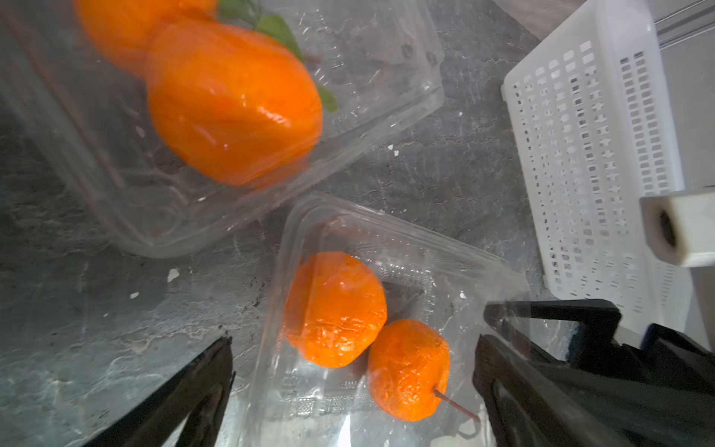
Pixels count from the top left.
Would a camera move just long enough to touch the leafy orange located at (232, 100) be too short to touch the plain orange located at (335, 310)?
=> yes
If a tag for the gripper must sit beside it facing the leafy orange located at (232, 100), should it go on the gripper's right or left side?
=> left
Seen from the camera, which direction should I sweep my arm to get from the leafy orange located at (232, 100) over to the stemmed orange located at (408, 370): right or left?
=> right
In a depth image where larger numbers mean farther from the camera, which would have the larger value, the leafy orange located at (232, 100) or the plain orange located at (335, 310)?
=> the plain orange
